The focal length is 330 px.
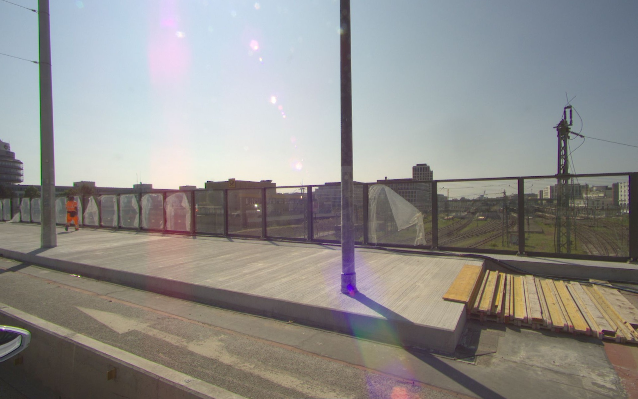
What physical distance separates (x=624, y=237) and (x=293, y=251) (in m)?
7.45

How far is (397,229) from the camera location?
9.35 meters

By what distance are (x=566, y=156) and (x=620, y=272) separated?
40.6 ft

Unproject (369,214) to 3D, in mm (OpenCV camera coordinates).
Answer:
(1472, 270, 9696)

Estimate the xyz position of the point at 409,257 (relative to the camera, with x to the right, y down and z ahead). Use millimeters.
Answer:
(2164, 1192, 7864)

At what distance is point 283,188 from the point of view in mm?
11449

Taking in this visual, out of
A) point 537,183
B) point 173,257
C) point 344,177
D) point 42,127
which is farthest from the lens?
point 42,127

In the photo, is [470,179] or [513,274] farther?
[470,179]

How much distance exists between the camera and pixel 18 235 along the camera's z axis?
1411 centimetres

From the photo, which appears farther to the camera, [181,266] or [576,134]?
[576,134]

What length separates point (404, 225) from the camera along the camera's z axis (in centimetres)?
920

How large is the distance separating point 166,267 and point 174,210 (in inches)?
328

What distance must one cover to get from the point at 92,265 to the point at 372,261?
21.5 feet

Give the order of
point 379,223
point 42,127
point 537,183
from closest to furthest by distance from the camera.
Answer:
point 537,183
point 379,223
point 42,127

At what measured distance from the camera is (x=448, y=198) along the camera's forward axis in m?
8.61

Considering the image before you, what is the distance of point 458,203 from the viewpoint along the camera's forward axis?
852cm

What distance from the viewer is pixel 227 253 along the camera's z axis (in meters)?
8.79

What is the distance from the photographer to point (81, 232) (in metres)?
14.9

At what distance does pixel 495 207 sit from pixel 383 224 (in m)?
2.95

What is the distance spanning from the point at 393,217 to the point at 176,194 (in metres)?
10.00

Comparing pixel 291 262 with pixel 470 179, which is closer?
pixel 291 262

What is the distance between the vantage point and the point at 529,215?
25.5 ft

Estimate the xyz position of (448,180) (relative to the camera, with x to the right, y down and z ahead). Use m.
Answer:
(3.42, -0.64, 8.62)
